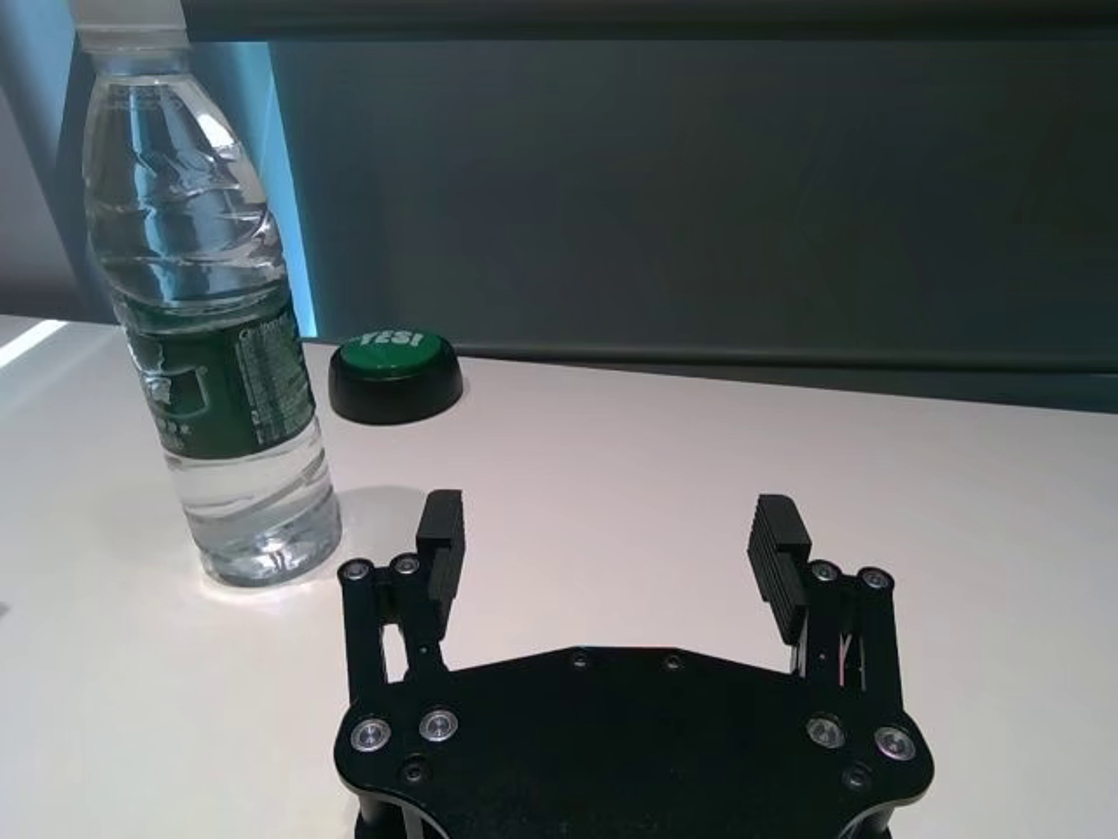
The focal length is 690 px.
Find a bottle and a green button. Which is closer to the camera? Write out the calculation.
Bottle: pixel (184, 236), depth ~ 23.0 cm
Green button: pixel (386, 353), depth ~ 42.6 cm
Comparison: 23.0 < 42.6
Answer: bottle
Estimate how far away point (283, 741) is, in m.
0.24
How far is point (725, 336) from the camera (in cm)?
100.4
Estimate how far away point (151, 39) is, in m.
0.21
